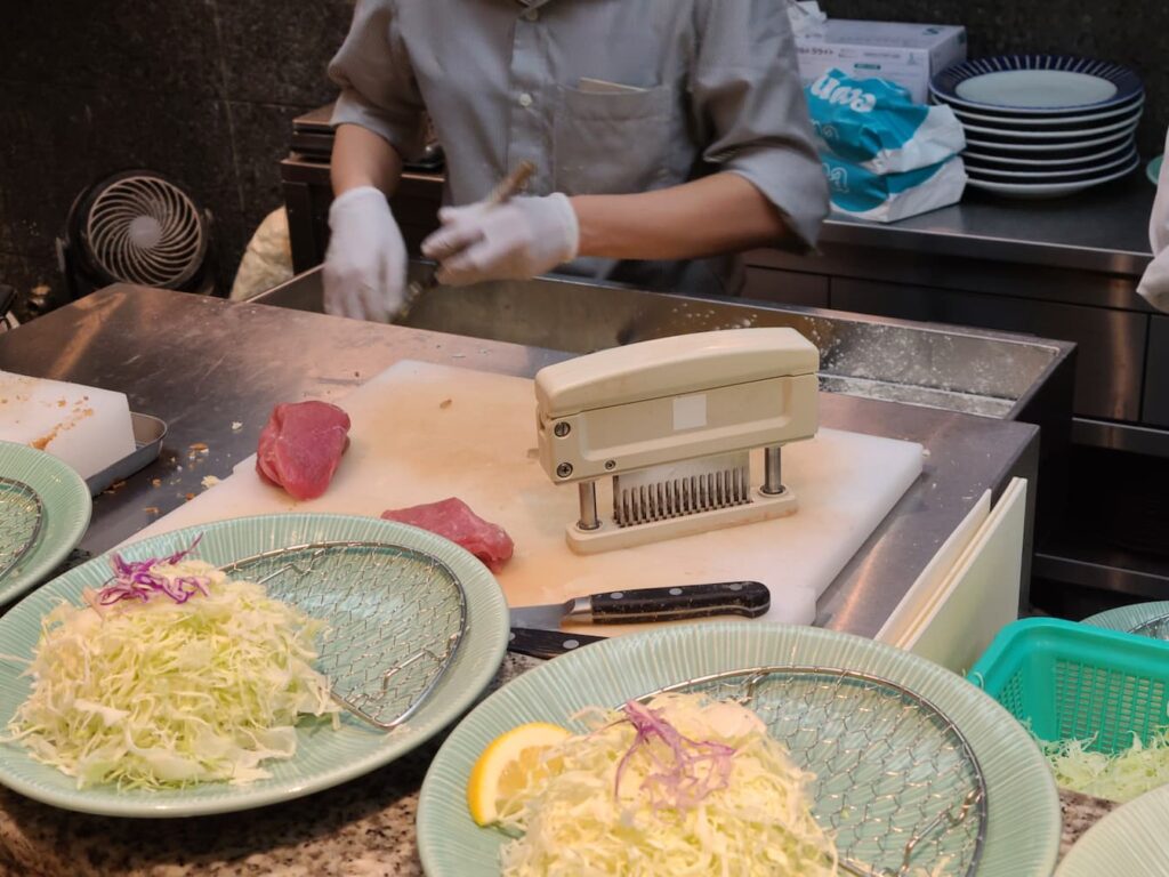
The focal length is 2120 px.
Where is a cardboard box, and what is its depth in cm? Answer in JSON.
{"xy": [881, 51], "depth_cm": 237.6}
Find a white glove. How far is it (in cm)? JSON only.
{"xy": [504, 240], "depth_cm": 175.4}
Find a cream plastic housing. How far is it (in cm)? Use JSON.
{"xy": [676, 400], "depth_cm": 138.6}
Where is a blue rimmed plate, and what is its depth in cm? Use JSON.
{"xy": [1037, 83], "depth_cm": 237.8}
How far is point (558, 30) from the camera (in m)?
1.883
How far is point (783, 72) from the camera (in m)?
1.863
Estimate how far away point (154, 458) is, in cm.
156.7
